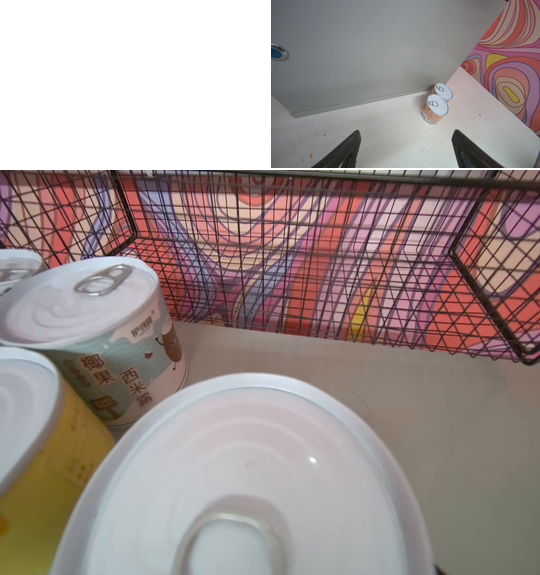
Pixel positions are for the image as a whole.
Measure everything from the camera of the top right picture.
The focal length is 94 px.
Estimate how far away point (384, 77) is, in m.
0.259
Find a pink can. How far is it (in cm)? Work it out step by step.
Pixel: (443, 91)
Opposite edges: (434, 87), (452, 96)
Span in the image = sqrt((452 - 434)^2 + (96 - 87)^2) = 20 px
Actual span: about 7.9 cm
Distance from the camera = focal length * actual span / span in the image = 94 * 7.9 / 20 = 37.1 cm
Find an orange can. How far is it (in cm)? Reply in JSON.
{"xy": [434, 110], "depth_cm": 28.7}
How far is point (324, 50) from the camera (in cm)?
15.8
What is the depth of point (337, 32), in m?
0.147
